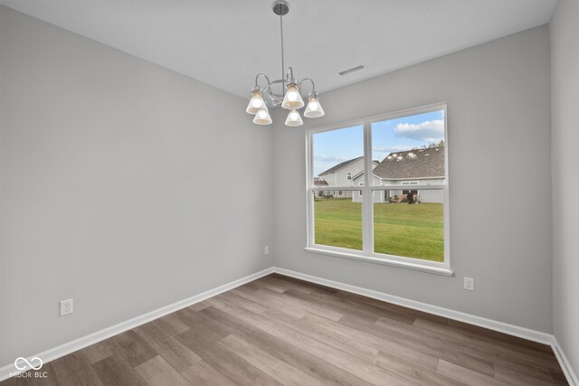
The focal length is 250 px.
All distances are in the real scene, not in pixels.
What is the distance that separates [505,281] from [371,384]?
1571 mm

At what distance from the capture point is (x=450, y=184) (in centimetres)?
254

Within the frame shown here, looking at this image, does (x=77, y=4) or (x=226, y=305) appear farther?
(x=226, y=305)

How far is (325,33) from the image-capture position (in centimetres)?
218

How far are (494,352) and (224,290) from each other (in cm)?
278

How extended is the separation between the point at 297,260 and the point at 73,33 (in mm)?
3441

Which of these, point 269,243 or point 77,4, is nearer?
point 77,4

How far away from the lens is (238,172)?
11.5ft

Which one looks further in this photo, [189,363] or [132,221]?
[132,221]

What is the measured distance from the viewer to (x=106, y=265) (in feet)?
7.54

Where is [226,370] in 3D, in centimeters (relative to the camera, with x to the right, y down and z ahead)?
(-47, 131, 188)

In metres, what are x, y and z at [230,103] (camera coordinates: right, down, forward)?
(-0.79, -1.20, 3.39)

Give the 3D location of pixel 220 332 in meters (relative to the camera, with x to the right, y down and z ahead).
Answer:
(-0.65, 1.30, 2.36)

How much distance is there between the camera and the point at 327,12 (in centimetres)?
193

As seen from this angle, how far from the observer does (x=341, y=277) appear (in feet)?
10.9

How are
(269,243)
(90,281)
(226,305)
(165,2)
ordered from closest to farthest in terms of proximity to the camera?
1. (165,2)
2. (90,281)
3. (226,305)
4. (269,243)

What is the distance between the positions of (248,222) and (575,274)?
3.16 m

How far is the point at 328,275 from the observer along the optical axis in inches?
135

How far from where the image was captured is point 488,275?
7.70 ft

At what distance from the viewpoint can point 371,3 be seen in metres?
1.85

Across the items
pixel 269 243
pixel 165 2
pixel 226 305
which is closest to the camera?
pixel 165 2

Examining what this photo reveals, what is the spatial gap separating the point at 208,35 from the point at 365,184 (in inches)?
91.0

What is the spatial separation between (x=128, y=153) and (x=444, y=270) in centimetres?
334
